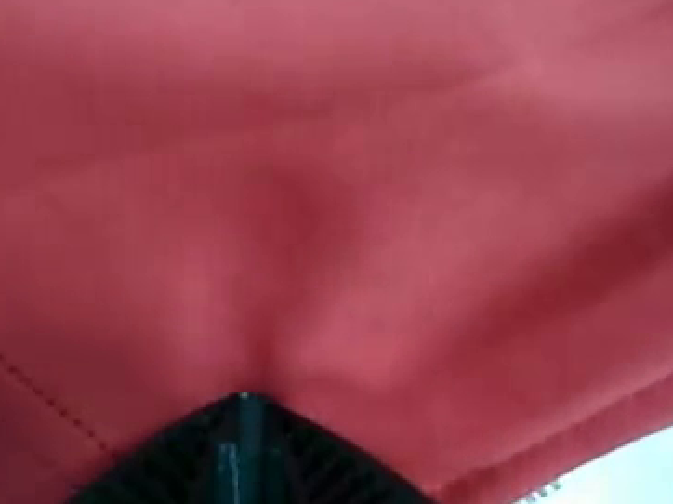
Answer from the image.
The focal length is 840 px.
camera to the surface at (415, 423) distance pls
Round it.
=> 0.14 m
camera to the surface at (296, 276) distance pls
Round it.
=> 0.13 m
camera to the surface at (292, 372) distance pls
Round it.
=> 0.13 m
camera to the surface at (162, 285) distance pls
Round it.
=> 0.12 m
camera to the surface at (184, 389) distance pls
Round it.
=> 0.13 m
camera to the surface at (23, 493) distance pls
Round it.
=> 0.12 m
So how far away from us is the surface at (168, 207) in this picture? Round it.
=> 0.12 m
